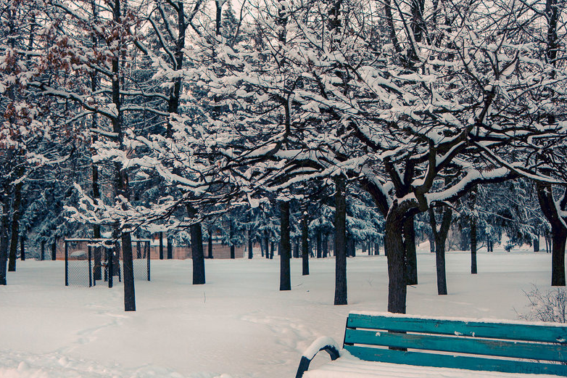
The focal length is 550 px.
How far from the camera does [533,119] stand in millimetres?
7300

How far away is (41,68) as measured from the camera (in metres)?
10.4

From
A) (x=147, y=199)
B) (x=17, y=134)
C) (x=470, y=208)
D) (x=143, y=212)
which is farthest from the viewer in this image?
(x=147, y=199)

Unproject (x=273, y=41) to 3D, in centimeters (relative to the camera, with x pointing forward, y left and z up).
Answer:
(756, 14, 202)

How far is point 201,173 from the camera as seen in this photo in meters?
7.84

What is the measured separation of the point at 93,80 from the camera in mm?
16791

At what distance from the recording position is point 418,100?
21.0 ft

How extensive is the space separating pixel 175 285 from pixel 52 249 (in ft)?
90.2

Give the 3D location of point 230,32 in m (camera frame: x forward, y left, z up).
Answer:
(18.31, 1.76, 5.20)

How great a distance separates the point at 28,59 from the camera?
13454 millimetres

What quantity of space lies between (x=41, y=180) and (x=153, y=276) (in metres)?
7.09

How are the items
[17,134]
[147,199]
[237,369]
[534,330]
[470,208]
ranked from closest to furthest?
[534,330], [237,369], [17,134], [470,208], [147,199]

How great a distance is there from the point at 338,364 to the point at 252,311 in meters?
7.29

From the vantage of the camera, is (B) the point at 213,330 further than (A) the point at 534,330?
Yes

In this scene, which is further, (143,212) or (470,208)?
(470,208)

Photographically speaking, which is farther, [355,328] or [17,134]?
[17,134]

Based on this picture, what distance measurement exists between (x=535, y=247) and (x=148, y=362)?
57239 millimetres

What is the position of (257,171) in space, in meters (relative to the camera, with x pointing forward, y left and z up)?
(8.28, 0.40, 0.26)

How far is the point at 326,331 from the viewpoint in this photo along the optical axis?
1027 centimetres

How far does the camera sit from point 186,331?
32.7 feet

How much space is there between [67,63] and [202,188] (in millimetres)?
4440

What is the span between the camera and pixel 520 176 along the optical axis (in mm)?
7201

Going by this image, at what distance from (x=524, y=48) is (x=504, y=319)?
342 centimetres
